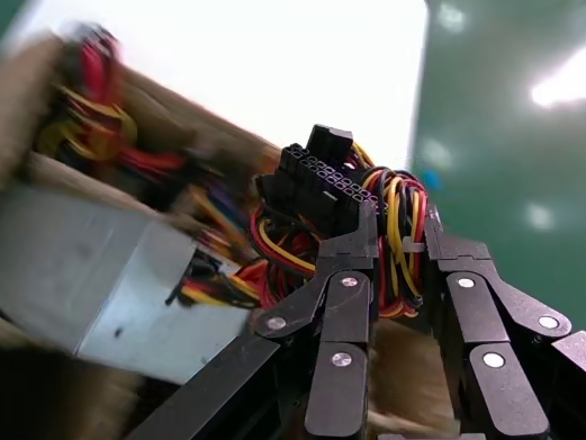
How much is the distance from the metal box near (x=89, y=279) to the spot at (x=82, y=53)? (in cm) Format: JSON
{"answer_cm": 14.0}
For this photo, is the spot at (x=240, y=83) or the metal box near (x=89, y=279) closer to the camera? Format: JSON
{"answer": "metal box near (x=89, y=279)"}
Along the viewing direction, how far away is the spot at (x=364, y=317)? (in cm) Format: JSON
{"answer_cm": 9.9}
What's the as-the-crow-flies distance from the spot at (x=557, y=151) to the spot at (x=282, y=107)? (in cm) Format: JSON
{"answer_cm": 184.2}
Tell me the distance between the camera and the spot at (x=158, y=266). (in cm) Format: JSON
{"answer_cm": 33.4}
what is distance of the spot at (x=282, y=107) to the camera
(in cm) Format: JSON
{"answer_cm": 69.7}
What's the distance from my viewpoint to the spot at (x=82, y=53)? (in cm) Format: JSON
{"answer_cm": 32.5}
